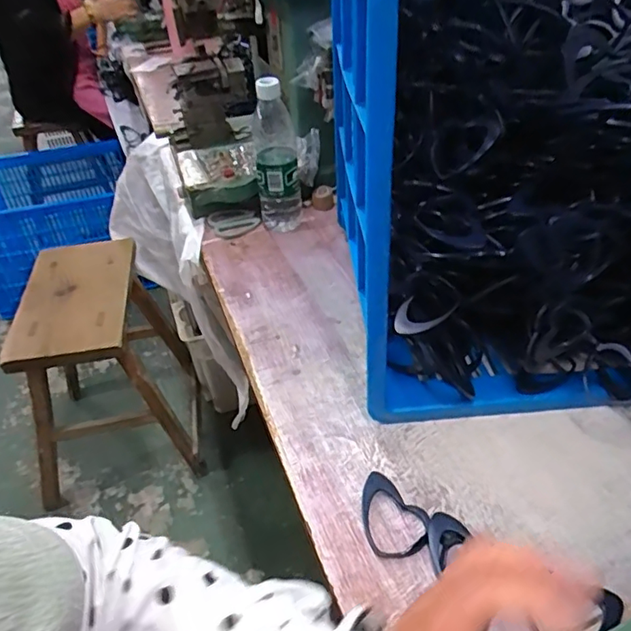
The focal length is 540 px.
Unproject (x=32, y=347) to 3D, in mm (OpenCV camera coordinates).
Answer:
(-525, 58, 1007)

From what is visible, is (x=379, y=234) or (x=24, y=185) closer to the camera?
(x=379, y=234)

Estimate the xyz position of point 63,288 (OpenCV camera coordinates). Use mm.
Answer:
(-533, -57, 1142)

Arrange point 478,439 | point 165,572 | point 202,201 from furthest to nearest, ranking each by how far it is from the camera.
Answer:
point 202,201, point 478,439, point 165,572

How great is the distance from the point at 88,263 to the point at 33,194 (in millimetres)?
1112

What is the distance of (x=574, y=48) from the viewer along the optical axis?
1.347ft

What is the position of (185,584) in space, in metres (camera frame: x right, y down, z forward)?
(-0.075, 0.156, 0.316)

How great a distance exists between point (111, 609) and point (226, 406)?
126.5 centimetres

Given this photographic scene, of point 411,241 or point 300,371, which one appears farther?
point 300,371

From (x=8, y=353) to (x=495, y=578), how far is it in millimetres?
1024

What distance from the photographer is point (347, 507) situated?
0.487 meters

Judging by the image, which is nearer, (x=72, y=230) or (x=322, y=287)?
(x=322, y=287)

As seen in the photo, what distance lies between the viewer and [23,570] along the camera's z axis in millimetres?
275

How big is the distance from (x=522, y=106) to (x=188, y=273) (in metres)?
0.538

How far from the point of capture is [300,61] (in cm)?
84.1

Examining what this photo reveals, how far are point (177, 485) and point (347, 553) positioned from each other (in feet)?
3.397

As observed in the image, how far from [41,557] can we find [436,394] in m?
0.393

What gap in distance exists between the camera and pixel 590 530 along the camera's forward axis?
46.5 centimetres

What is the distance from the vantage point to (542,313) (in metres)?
0.483

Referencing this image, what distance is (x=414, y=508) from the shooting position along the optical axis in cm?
47.9

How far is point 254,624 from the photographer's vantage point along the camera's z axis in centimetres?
29.4

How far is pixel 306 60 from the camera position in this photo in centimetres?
81.6

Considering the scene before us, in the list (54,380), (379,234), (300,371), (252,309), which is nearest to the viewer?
(379,234)
